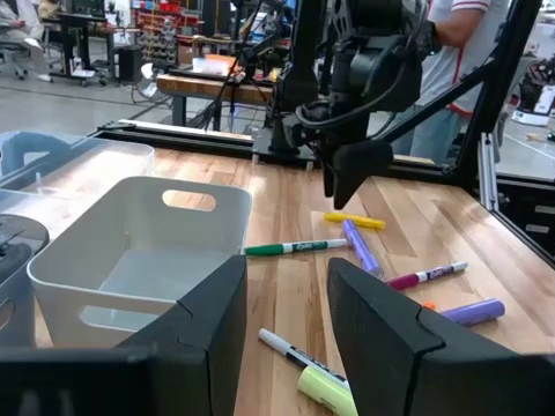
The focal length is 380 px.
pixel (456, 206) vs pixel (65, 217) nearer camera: pixel (65, 217)
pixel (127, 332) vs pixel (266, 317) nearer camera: pixel (127, 332)
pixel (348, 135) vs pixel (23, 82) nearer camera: pixel (348, 135)
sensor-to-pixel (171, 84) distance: 68 inches
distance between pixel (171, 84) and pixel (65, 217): 56 inches
